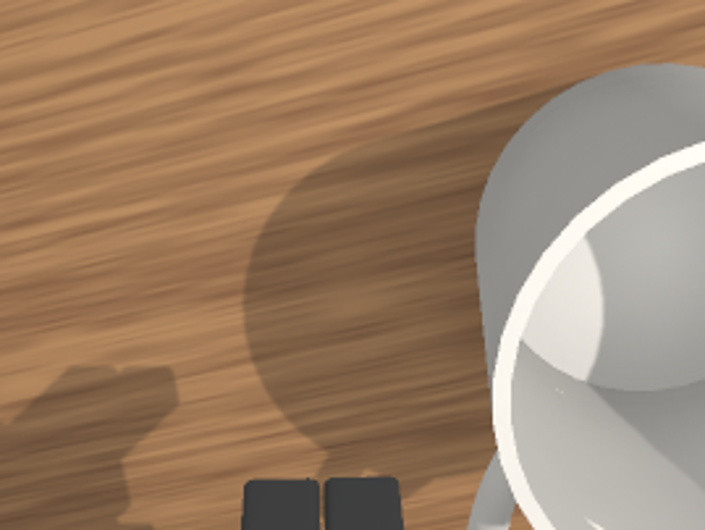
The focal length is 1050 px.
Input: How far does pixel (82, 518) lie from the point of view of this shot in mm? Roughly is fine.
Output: 310 millimetres, roughly.
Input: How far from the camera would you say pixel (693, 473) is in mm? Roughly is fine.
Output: About 233 millimetres from the camera.
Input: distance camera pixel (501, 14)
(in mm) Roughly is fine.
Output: 262 millimetres, roughly.
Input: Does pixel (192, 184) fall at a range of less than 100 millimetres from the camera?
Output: No.
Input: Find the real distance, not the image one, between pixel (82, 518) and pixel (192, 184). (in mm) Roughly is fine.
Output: Close to 109 millimetres.
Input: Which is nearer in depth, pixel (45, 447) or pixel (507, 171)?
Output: Pixel (507, 171), by the look of it.
